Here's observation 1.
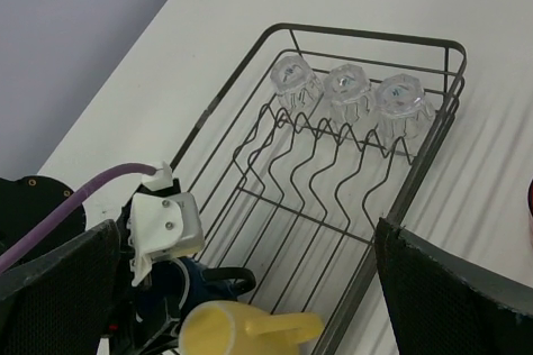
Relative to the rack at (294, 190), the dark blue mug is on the left in the image.
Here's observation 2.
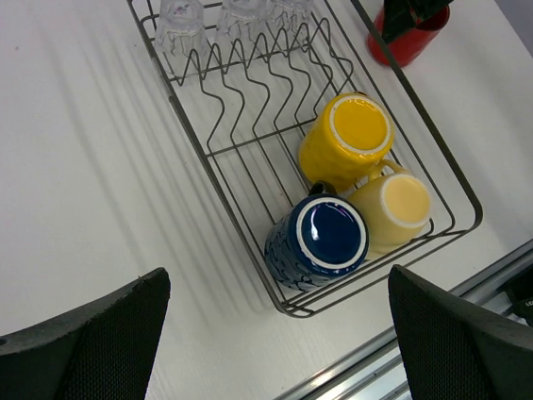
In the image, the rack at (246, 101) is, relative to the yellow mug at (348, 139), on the left.
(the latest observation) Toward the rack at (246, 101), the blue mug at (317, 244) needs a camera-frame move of 7.8 cm left, 18.2 cm up and 14.9 cm forward.
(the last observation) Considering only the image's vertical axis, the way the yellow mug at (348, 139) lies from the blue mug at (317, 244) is up.
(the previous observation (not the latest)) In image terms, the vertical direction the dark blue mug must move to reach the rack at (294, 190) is up.
